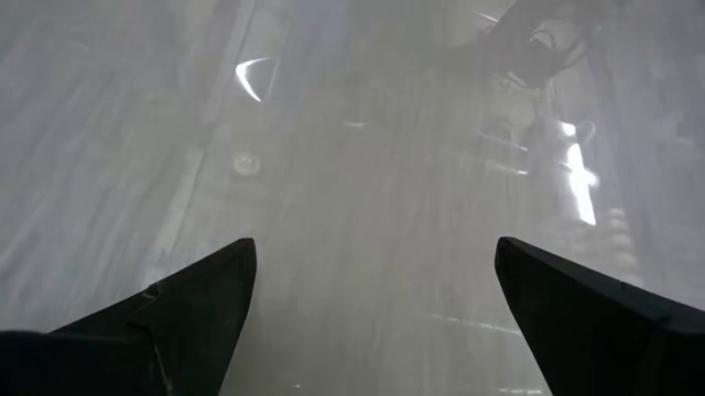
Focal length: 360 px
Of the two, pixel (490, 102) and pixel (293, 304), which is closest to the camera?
pixel (293, 304)
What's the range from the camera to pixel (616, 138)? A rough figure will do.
about 23 cm
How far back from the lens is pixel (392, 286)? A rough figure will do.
about 15 cm
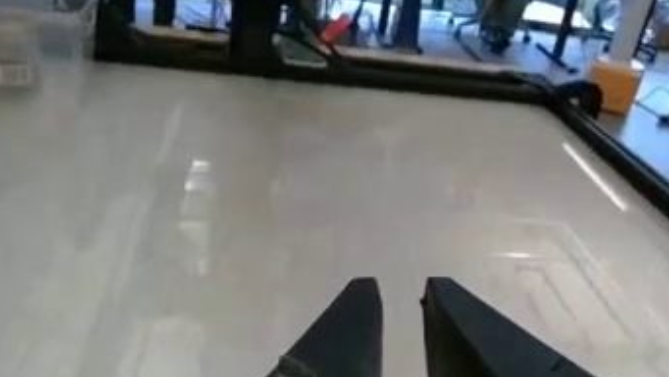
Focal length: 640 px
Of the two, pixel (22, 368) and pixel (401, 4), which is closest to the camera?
pixel (22, 368)
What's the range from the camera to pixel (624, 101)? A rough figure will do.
about 362 cm
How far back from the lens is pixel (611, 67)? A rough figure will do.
about 359 cm
